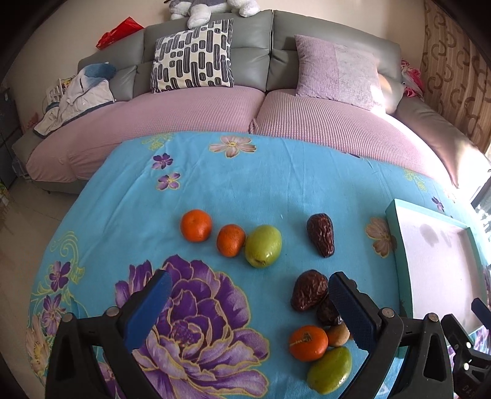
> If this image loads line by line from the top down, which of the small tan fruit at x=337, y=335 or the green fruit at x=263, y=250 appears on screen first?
the green fruit
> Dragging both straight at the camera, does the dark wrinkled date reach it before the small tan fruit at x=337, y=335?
no
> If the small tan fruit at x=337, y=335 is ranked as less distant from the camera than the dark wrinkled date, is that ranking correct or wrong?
correct
